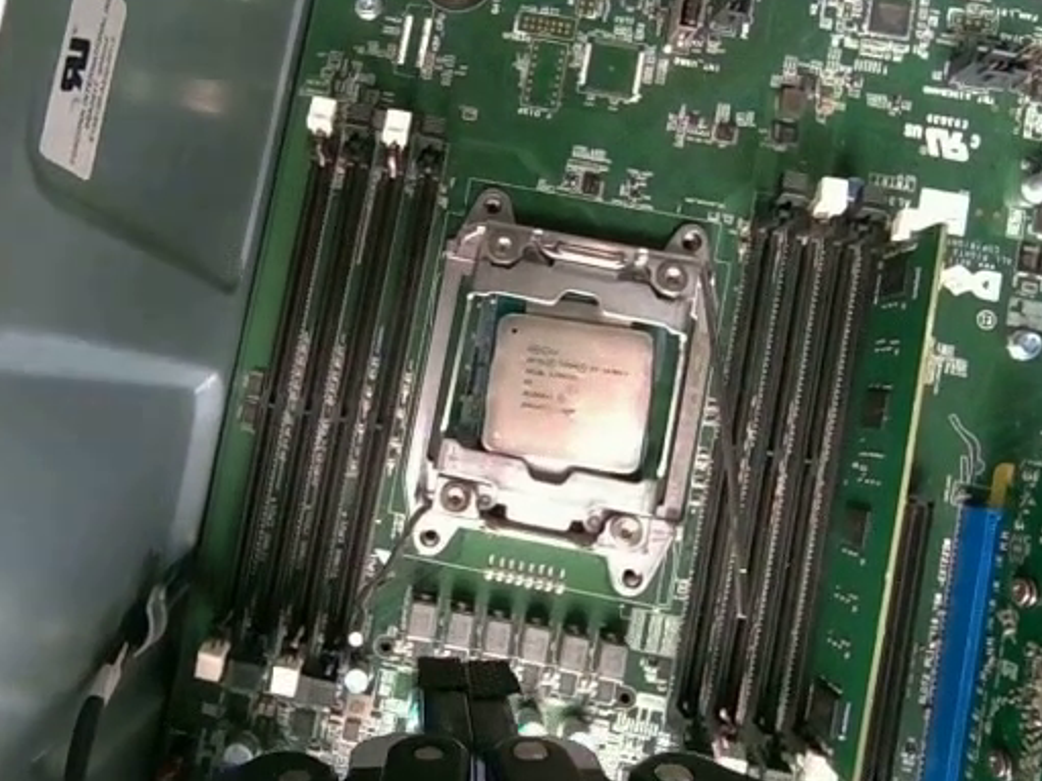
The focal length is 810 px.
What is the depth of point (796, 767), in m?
0.196
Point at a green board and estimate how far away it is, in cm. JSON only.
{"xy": [559, 100], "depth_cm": 23.0}
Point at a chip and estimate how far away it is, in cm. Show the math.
Location: (569, 392)
Endpoints: (490, 385), (649, 405)
Apparent size = √((649 − 490)² + (405 − 385)²) = 160 px
True size ≈ 4.3 cm
Distance from the camera = focal length × true size ÷ apparent size = 810 × 4.3 ÷ 160 = 21.8 cm
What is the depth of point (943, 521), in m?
0.216
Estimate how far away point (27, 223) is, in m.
0.116
